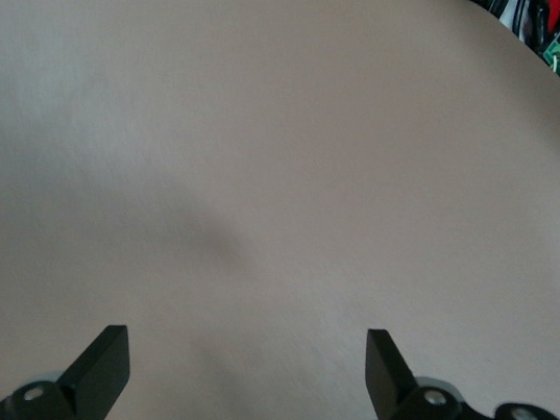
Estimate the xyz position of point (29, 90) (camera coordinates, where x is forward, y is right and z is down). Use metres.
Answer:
(0.232, -0.148, -0.071)

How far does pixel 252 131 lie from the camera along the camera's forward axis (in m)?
0.25

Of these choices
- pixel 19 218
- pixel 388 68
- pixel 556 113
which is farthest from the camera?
pixel 556 113

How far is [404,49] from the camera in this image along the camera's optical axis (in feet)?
0.91

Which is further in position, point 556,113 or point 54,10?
point 556,113

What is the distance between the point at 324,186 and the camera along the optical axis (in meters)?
0.26

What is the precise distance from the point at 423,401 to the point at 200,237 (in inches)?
6.56

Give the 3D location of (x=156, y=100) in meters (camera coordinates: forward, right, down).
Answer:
(0.245, -0.076, -0.067)

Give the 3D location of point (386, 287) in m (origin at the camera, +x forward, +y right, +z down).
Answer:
(0.264, 0.069, 0.050)

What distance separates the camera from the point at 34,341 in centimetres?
22.5

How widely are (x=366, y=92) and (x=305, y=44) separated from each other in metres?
0.05

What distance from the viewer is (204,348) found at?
241mm

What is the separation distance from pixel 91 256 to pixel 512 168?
285 millimetres

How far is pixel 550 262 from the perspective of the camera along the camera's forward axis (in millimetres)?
286

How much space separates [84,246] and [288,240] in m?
0.12

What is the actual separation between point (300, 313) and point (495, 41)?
23.8 centimetres

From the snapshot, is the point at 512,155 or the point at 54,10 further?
the point at 512,155

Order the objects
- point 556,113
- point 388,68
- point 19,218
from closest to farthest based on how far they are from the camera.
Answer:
1. point 19,218
2. point 388,68
3. point 556,113

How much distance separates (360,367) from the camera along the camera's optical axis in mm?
258

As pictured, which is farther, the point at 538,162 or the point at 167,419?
the point at 538,162

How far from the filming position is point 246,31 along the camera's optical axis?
257mm

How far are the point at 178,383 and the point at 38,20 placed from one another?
23.2cm

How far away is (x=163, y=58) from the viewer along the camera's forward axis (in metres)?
0.25
